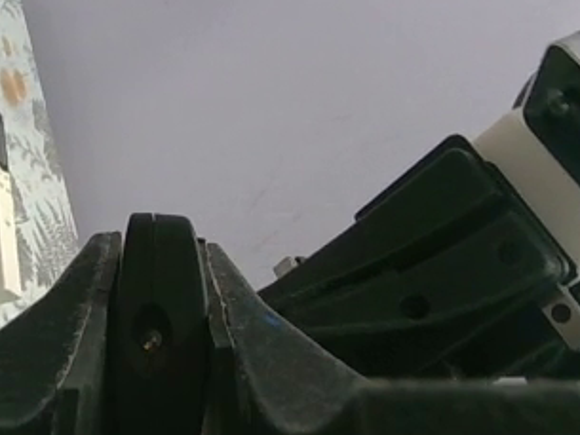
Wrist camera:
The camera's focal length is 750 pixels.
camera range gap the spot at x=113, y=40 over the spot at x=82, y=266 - 70.5 centimeters.
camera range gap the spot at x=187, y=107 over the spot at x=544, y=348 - 56.6 centimeters.
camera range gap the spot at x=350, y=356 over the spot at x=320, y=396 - 18.0 centimeters.
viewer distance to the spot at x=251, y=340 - 9.3 centimeters.
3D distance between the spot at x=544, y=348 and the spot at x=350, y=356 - 6.2 centimeters.
